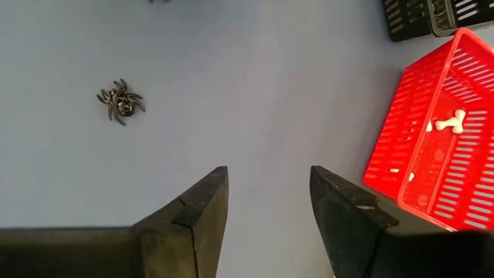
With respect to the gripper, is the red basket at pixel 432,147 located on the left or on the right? Measured against the claw, the red basket at pixel 432,147 lies right.
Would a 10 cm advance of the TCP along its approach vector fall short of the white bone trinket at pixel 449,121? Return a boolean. true
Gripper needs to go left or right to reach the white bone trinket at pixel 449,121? The lateral correction needed for the white bone trinket at pixel 449,121 is to the right.
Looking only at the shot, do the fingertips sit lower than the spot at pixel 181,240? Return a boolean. False.
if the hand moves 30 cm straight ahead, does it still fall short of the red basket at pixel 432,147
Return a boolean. false
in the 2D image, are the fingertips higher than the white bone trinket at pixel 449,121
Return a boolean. False.
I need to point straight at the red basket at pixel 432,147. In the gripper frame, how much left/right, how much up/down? The in-plane displacement from the gripper axis to the red basket at pixel 432,147 amounts to 18.0 cm right and 4.2 cm down.
